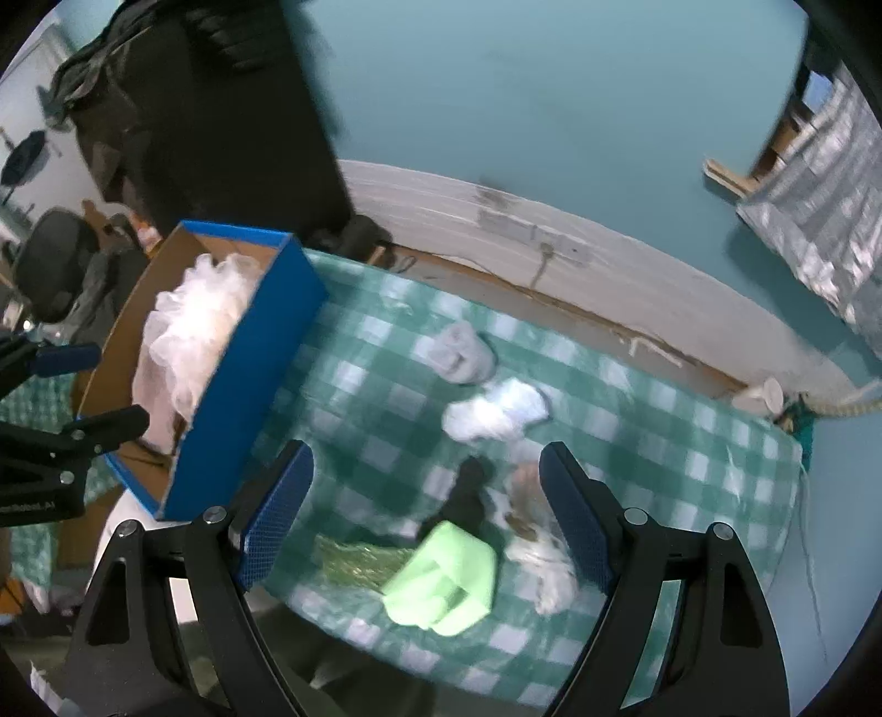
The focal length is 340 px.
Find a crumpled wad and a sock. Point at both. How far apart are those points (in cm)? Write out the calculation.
Crumpled wad: pixel (496, 411), depth ≈ 28.7 cm
Sock: pixel (462, 353), depth ≈ 31.5 cm
Difference across the image ≈ 5.7 cm
Depth difference = 31.5 - 28.7 = 2.8 cm
Distance = sqrt(difference across the image^2 + depth difference^2) = sqrt(5.7^2 + 2.8^2) = 6.4 cm
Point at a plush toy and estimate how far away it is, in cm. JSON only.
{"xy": [537, 545], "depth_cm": 24.3}
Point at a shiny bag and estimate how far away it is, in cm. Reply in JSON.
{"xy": [358, 560], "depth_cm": 24.9}
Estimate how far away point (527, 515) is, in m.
0.266
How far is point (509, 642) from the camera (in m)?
0.235
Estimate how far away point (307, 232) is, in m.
1.024
